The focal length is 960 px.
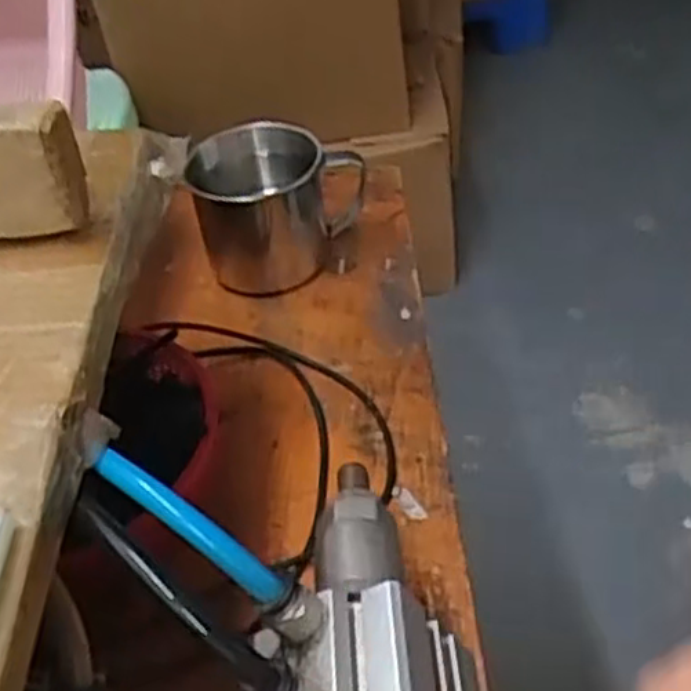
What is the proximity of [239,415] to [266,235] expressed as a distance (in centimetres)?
12.1

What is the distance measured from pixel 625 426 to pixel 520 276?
0.361 m

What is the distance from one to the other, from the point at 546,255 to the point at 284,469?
4.489 feet

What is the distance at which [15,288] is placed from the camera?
1.003 ft

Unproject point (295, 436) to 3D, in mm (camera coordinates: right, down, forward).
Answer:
(-23, 42, 445)

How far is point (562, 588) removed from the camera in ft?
5.080

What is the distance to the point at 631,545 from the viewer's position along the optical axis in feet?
4.849

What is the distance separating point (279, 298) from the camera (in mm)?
521

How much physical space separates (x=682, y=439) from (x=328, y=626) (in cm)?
129.5

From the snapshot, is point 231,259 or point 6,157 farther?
point 231,259

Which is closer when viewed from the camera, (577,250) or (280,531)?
(280,531)

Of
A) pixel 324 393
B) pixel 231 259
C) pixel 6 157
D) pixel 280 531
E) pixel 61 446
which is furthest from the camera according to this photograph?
pixel 231 259

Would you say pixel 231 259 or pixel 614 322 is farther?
pixel 614 322

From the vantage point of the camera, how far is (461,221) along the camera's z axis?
1655 mm

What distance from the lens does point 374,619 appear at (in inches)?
10.56

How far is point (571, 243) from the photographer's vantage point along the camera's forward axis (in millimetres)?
1725

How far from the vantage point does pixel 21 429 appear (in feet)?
0.831

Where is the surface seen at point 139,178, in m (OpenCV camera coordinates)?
(-0.078, -0.063, 0.357)

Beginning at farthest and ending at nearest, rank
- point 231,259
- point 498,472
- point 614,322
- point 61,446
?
point 614,322 > point 498,472 > point 231,259 > point 61,446

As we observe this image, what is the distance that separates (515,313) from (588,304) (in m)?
0.214

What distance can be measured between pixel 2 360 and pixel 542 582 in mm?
1386

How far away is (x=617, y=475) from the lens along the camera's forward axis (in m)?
1.402

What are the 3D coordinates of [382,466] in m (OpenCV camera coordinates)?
(0.016, 0.054, 0.427)
